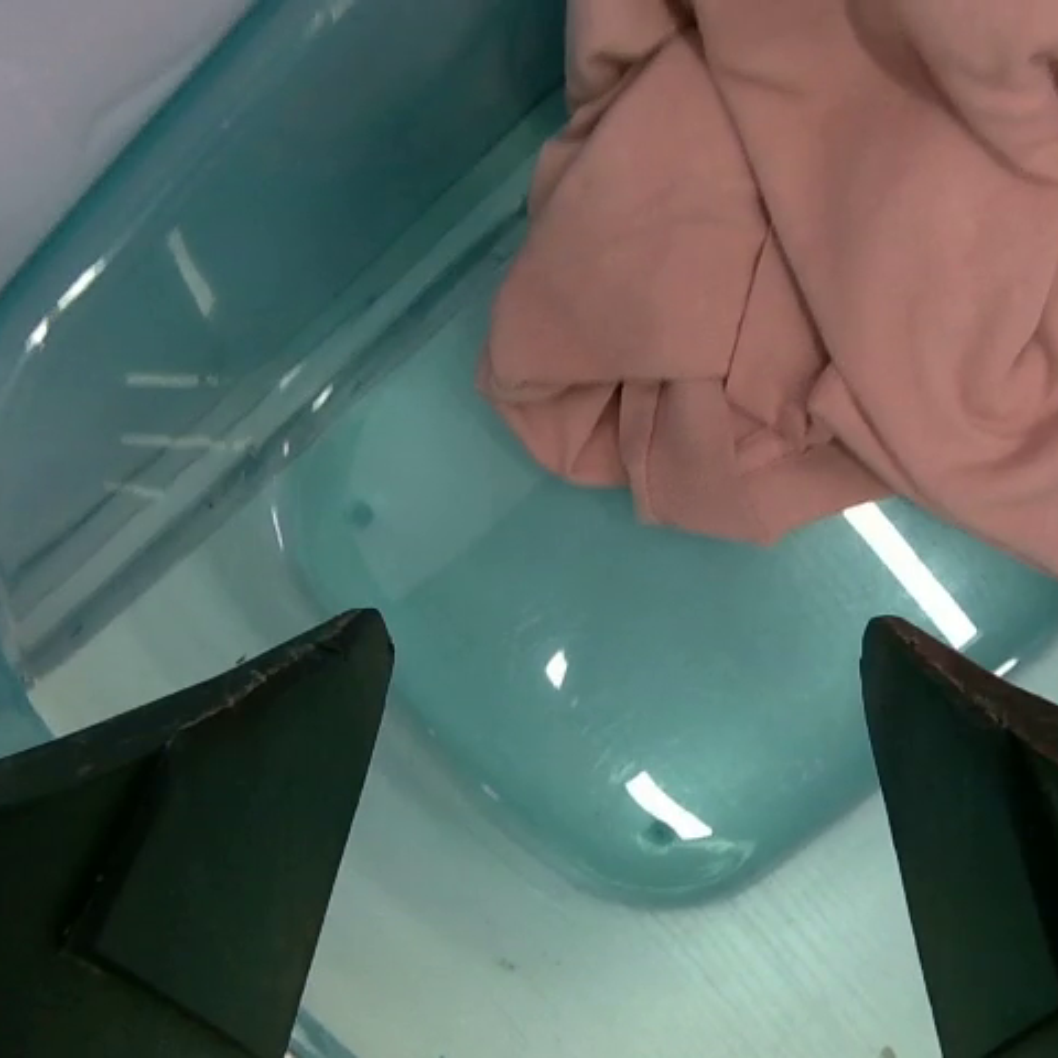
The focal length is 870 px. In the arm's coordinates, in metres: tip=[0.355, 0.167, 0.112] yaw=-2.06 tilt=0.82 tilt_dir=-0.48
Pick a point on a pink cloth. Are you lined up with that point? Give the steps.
Pink cloth: pixel (1017, 265)
Spot straight below the gripper: (637, 574)
Error right in the image ~ 0.087 m
Error up in the image ~ 0.075 m
Image right, in the arm's axes = (cos(yaw), sin(yaw)) = (cos(-2.06), sin(-2.06)) = (-0.470, -0.883)
Image up, in the arm's axes = (-sin(yaw), cos(yaw)) = (0.883, -0.470)
Move = error right * image right + error up * image up = 0.087 * (-0.470, -0.883) + 0.075 * (0.883, -0.470) = (0.025, -0.112) m
New position = tip + move = (0.355, 0.167) + (0.025, -0.112) = (0.380, 0.055) m
Length of the move = sqrt(0.025**2 + (-0.112)**2) = 0.115 m
Lined up (within 0.02 m)? 0.115 >= 0.02, so no
